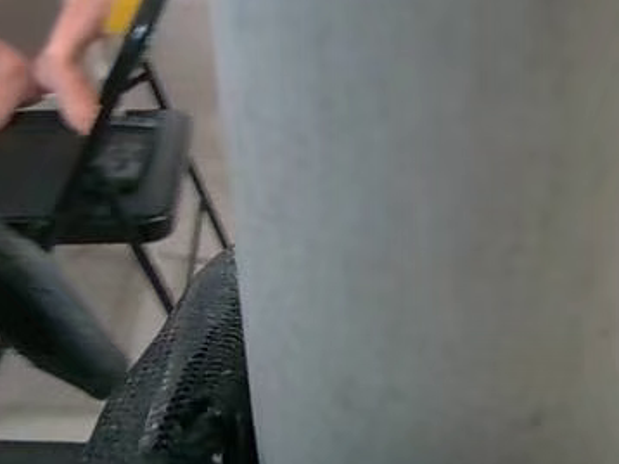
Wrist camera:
**Question:** camera distance: the spot at pixel (211, 328) less than the spot at pixel (343, 58)?
A. No
B. Yes
**Answer:** A.

**Question:** Work out how far the spot at pixel (493, 302) is from the camera's viewpoint.
A. 10.0 cm
B. 5.1 cm
**Answer:** B.

**Question:** Range to the spot at pixel (303, 73)?
A. 4.8 cm
B. 2.4 cm
**Answer:** A.

